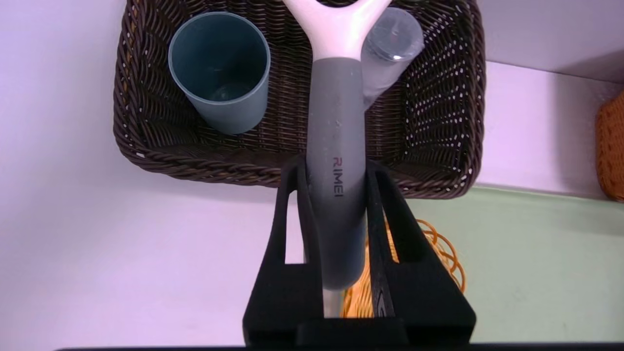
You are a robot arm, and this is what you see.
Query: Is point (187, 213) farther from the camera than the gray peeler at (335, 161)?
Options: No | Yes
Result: Yes
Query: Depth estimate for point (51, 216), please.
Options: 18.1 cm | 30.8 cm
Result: 30.8 cm
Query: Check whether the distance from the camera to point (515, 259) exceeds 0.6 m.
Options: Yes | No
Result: No
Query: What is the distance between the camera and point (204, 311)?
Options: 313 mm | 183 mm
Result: 313 mm
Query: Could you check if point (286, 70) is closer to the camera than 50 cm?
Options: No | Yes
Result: Yes
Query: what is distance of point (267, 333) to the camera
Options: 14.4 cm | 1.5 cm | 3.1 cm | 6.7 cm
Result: 6.7 cm
